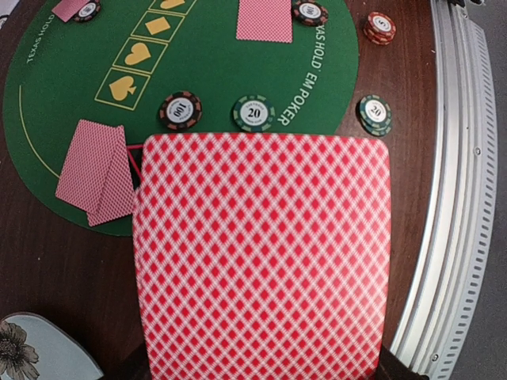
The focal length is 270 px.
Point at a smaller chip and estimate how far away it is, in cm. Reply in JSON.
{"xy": [254, 114], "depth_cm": 24.7}
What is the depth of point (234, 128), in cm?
25.1
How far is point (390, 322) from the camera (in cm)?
24.9
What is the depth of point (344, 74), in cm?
26.7
